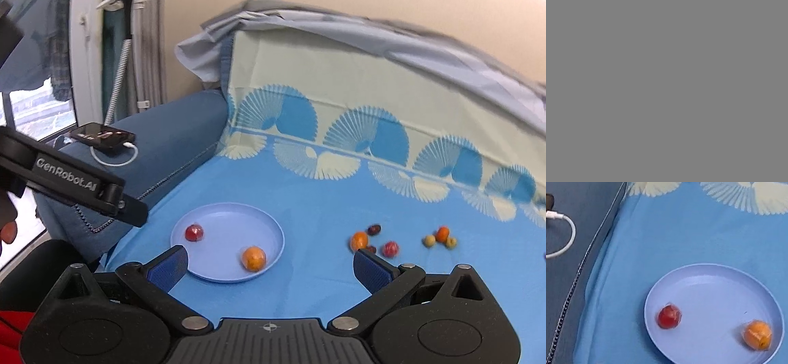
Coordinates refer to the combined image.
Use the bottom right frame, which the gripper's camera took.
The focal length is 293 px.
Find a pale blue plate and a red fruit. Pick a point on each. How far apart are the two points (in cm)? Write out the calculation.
Pale blue plate: pixel (716, 286), depth ≈ 46.5 cm
Red fruit: pixel (669, 316), depth ≈ 39.4 cm
Offset across the image ≈ 7.9 cm
Depth offset = 46.5 − 39.4 = 7.1 cm
Total distance = √(offset across the image² + depth offset²) = √(7.9² + 7.1²) = 10.6 cm
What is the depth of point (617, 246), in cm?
49.4
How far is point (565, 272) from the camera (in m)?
0.35
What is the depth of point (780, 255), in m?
0.56
